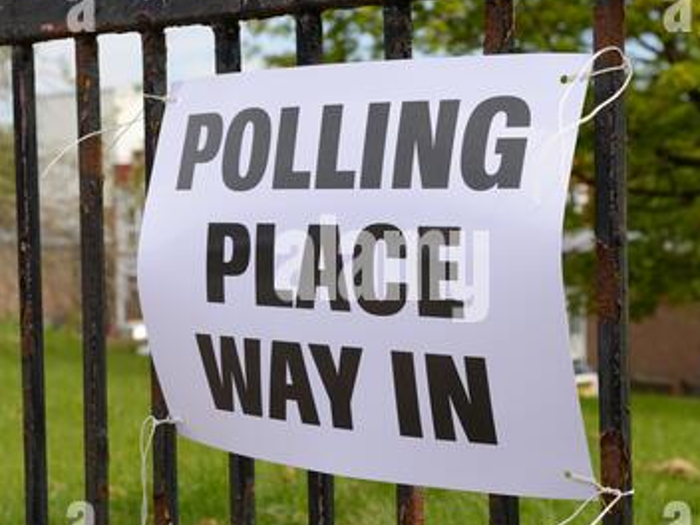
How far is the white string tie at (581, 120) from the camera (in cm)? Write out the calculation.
Opposite edges: (537, 144), (632, 67)
Physical span ≈ 15.2 cm
Span in the image = √((632 - 537)² + (144 - 67)²) = 122 px
Focal length ≈ 1430 px
Depth = focal length · physical span / span in the image = 1430 · 15.2 / 122 = 178.2 cm
